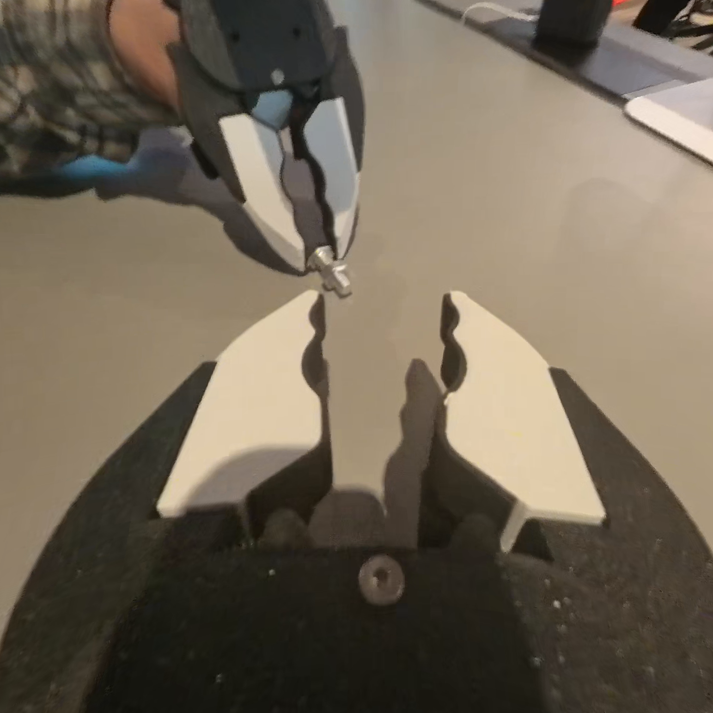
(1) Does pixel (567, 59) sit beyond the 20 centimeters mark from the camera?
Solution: Yes
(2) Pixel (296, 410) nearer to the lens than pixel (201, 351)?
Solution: Yes
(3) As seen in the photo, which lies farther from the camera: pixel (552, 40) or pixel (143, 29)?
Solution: Pixel (552, 40)
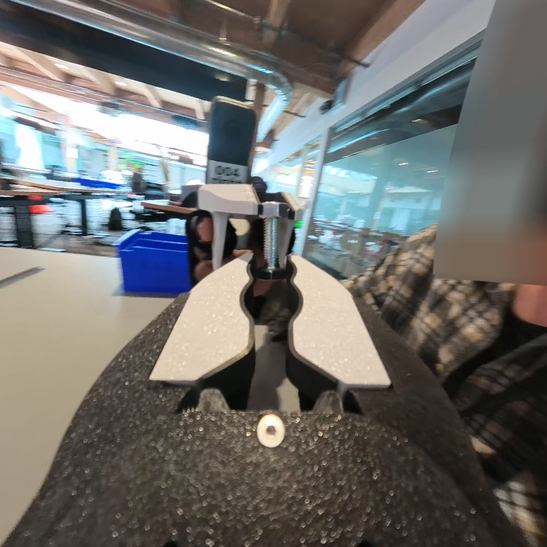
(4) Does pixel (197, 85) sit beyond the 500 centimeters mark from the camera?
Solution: No
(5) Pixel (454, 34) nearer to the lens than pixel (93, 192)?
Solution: Yes
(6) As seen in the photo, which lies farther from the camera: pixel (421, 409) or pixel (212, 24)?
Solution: Pixel (212, 24)
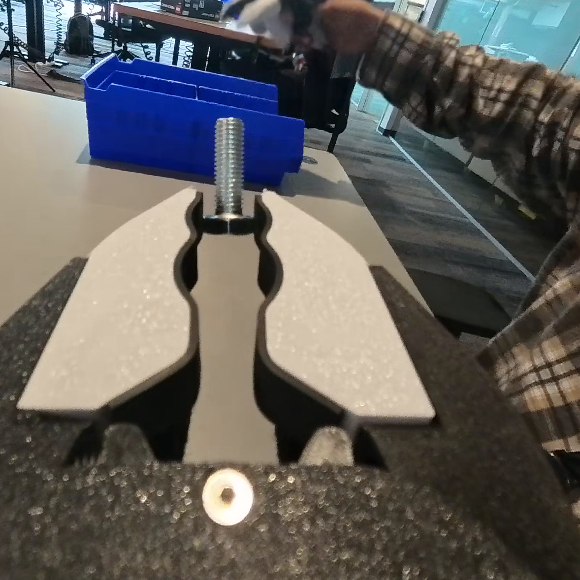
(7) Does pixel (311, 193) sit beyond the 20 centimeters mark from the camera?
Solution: Yes
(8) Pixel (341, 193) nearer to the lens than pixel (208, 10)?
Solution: Yes
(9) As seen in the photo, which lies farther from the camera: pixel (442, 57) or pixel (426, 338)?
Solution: Pixel (442, 57)
